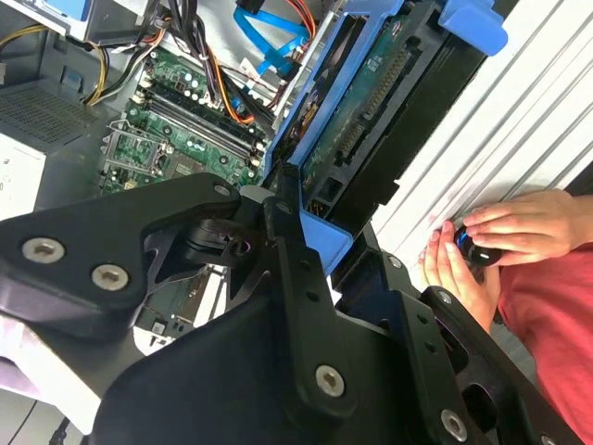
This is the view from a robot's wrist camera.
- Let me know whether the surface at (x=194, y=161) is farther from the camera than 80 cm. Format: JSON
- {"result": false}
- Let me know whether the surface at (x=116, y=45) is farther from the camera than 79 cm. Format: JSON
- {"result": false}
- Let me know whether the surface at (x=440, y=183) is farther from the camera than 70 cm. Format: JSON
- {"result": false}
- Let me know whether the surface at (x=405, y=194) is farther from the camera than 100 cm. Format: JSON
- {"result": false}
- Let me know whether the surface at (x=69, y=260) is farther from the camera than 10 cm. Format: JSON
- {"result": false}
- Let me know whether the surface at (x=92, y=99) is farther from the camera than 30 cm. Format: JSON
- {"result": true}
